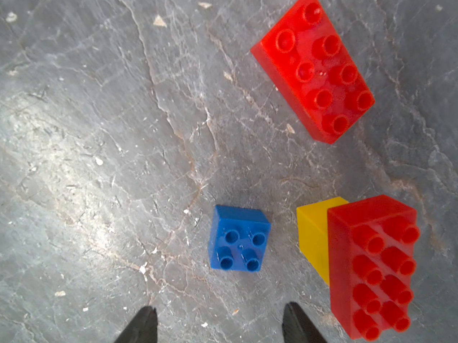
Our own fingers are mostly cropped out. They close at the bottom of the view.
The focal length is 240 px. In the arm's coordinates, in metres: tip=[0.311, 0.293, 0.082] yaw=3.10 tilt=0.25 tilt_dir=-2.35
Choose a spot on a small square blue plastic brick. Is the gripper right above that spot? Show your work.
Small square blue plastic brick: at (240, 231)
Spot straight below the gripper: (204, 243)
Gap right in the image ≈ 0.019 m
Gap up in the image ≈ 0.015 m
Image right, in the arm's axes = (cos(yaw), sin(yaw)) = (cos(3.10), sin(3.10)) = (-0.999, 0.042)
Image up, in the arm's axes = (-sin(yaw), cos(yaw)) = (-0.042, -0.999)
Move = gap right × image right + gap up × image up = 0.019 × (-0.999, 0.042) + 0.015 × (-0.042, -0.999) = (-0.020, -0.014) m
Target = tip + move = (0.311, 0.293) + (-0.020, -0.014) = (0.291, 0.279) m
Length of the move = √((-0.020)² + (-0.014)²) = 0.024 m
Lined up (within 0.02 m)? 0.024 ≥ 0.02, so no
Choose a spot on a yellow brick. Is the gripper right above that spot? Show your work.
Yellow brick: at (312, 214)
Spot straight below the gripper: (204, 243)
Gap right in the image ≈ 0.066 m
Gap up in the image ≈ 0.020 m
Image right, in the arm's axes = (cos(yaw), sin(yaw)) = (cos(3.10), sin(3.10)) = (-0.999, 0.042)
Image up, in the arm's axes = (-sin(yaw), cos(yaw)) = (-0.042, -0.999)
Move = gap right × image right + gap up × image up = 0.066 × (-0.999, 0.042) + 0.020 × (-0.042, -0.999) = (-0.067, -0.017) m
Target = tip + move = (0.311, 0.293) + (-0.067, -0.017) = (0.244, 0.276) m
Length of the move = √((-0.067)² + (-0.017)²) = 0.069 m
Lined up (within 0.02 m)? 0.069 ≥ 0.02, so no
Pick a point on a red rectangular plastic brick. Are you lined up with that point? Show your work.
Red rectangular plastic brick: at (302, 55)
Spot straight below the gripper: (204, 243)
Gap right in the image ≈ 0.047 m
Gap up in the image ≈ 0.101 m
Image right, in the arm's axes = (cos(yaw), sin(yaw)) = (cos(3.10), sin(3.10)) = (-0.999, 0.042)
Image up, in the arm's axes = (-sin(yaw), cos(yaw)) = (-0.042, -0.999)
Move = gap right × image right + gap up × image up = 0.047 × (-0.999, 0.042) + 0.101 × (-0.042, -0.999) = (-0.051, -0.099) m
Target = tip + move = (0.311, 0.293) + (-0.051, -0.099) = (0.260, 0.194) m
Length of the move = √((-0.051)² + (-0.099)²) = 0.111 m
Lined up (within 0.02 m)? 0.111 ≥ 0.02, so no
